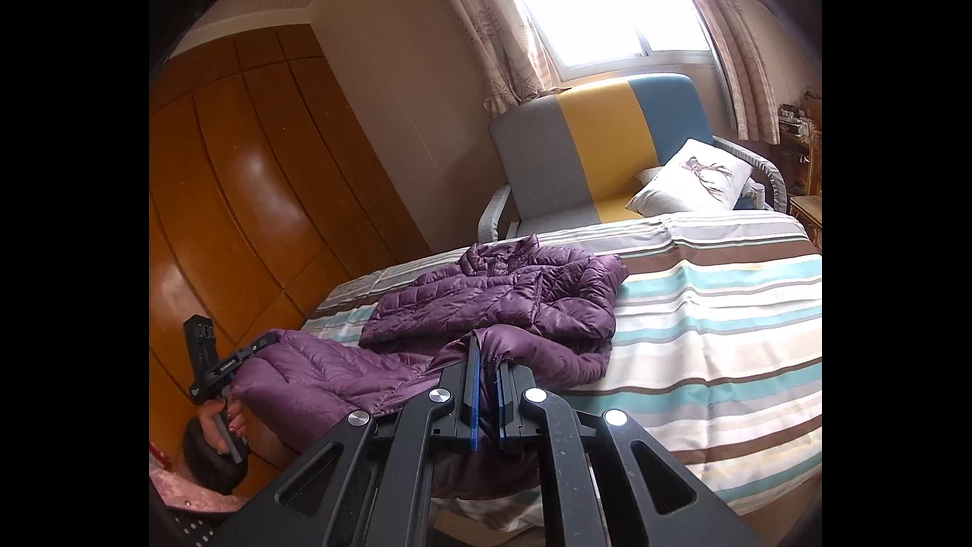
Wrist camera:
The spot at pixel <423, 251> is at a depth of 2.10m.
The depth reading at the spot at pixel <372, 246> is 1.65m.
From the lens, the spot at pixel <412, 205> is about 1.94m away.
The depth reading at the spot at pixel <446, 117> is 1.42m.
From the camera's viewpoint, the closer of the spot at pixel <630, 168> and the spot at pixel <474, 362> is the spot at pixel <474, 362>.
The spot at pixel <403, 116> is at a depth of 1.47m.
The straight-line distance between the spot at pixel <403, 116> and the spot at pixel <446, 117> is 0.34m.
